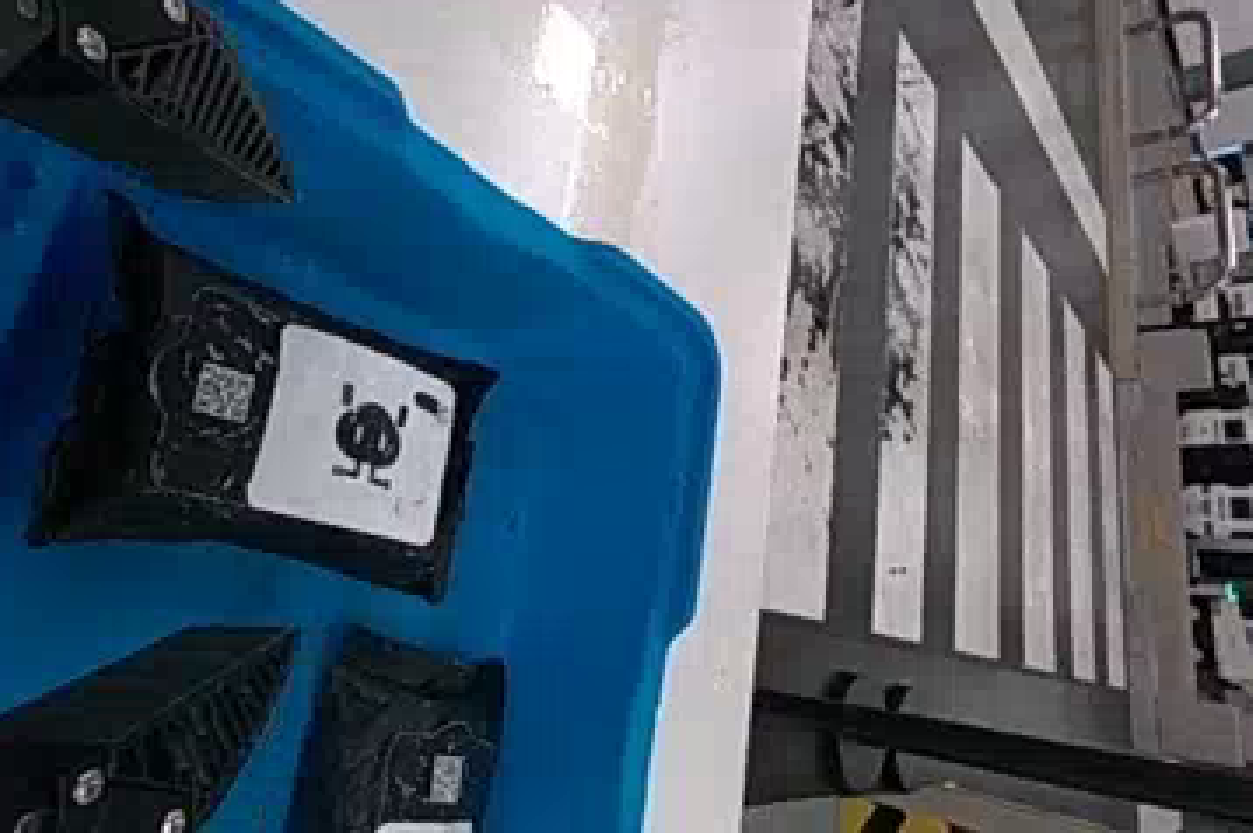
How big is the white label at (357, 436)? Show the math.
Real size ≈ 5.2 cm
Opposite edges: (337, 527), (376, 356)
Size in the image = √((376 − 337)² + (527 − 356)²) = 175 px
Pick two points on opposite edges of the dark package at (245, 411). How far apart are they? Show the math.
Real size ≈ 11.2 cm
Opposite edges: (82, 373), (466, 464)
Size in the image = √((466 − 82)² + (464 − 373)²) = 395 px
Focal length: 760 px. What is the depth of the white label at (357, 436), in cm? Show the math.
Distance from the camera = focal length × real size ÷ size in the image = 760 × 5.2 ÷ 175 = 22.6 cm
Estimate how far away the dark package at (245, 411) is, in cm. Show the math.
Distance from the camera = focal length × real size ÷ size in the image = 760 × 11.2 ÷ 395 = 21.5 cm
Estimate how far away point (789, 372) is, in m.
2.04
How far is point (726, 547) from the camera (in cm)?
43.2
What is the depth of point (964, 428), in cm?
301.4
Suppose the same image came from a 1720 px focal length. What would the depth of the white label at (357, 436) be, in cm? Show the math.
Distance from the camera = focal length × real size ÷ size in the image = 1720 × 5.2 ÷ 175 = 51.1 cm
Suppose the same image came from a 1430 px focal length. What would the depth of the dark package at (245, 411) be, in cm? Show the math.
Distance from the camera = focal length × real size ÷ size in the image = 1430 × 11.2 ÷ 395 = 40.5 cm
